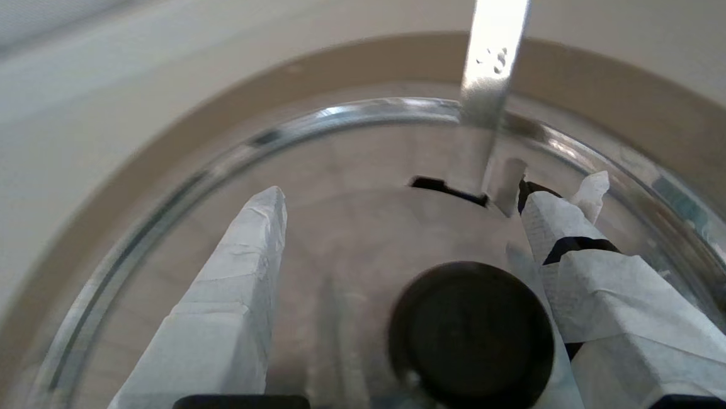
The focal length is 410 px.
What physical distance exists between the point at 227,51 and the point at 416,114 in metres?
0.120

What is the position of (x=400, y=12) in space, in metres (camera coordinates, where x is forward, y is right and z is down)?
(0.221, 0.021, -0.103)

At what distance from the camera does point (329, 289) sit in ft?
0.491

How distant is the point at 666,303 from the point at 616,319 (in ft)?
0.038

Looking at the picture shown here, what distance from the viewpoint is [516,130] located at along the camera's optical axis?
0.167 metres

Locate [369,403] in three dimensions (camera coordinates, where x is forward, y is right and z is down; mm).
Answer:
(126, 2, 63)

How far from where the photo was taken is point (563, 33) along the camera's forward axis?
0.631 ft

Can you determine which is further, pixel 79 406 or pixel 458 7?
pixel 458 7

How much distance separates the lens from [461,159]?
156 millimetres

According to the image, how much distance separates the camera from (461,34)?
0.200 meters

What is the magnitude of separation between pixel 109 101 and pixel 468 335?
232mm

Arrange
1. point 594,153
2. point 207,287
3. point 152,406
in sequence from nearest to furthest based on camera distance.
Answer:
point 152,406 < point 207,287 < point 594,153

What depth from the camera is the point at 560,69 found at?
0.586ft

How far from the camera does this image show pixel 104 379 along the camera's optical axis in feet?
0.489

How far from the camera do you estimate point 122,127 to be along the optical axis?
8.66 inches

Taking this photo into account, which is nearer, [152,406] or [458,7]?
[152,406]

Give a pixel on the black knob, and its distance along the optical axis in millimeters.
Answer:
(471,338), 112 millimeters

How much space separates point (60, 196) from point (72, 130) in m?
0.045
